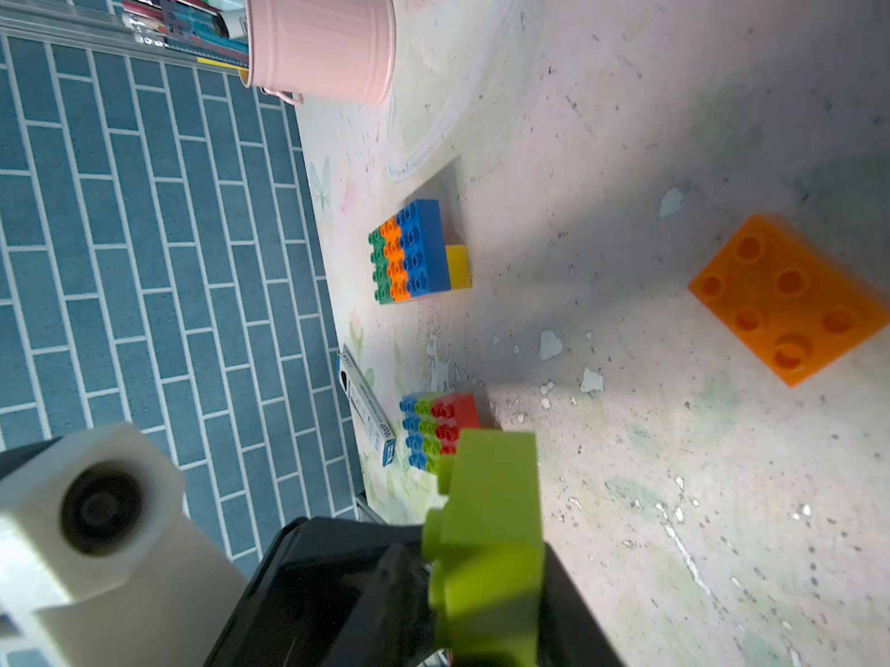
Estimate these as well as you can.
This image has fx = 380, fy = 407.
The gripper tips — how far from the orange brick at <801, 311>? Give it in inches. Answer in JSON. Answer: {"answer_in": 5.0}
